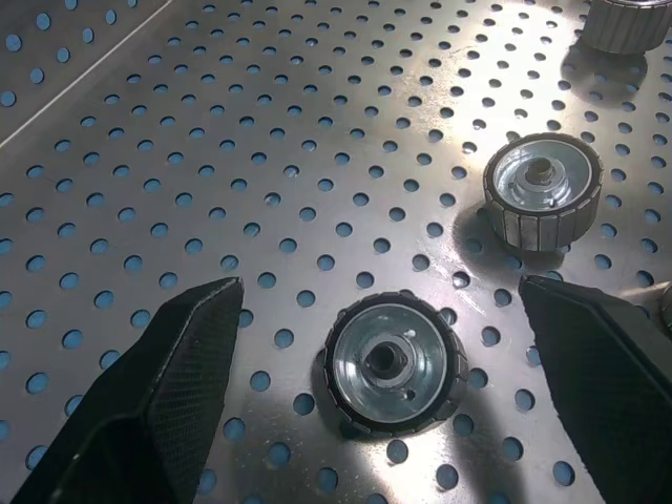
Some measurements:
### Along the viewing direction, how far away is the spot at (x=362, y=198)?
0.159 m

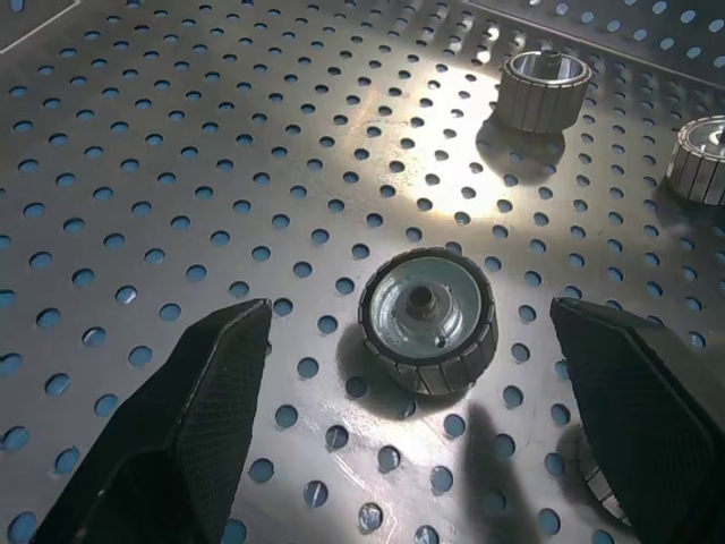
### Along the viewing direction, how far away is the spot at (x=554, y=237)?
0.168 m

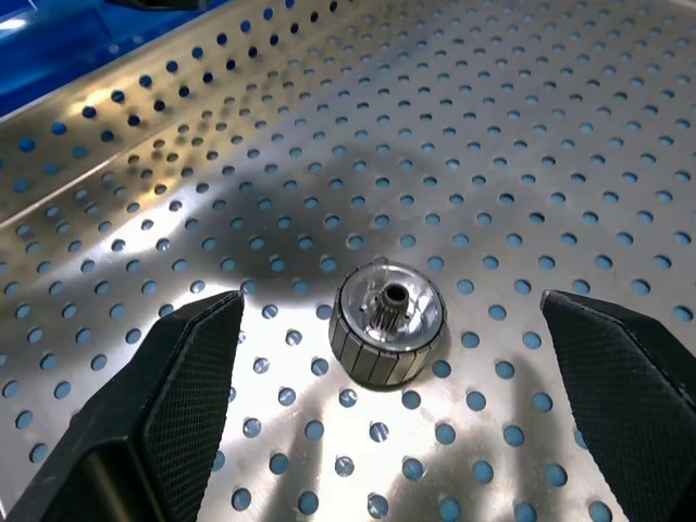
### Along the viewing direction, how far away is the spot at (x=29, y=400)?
0.150 m

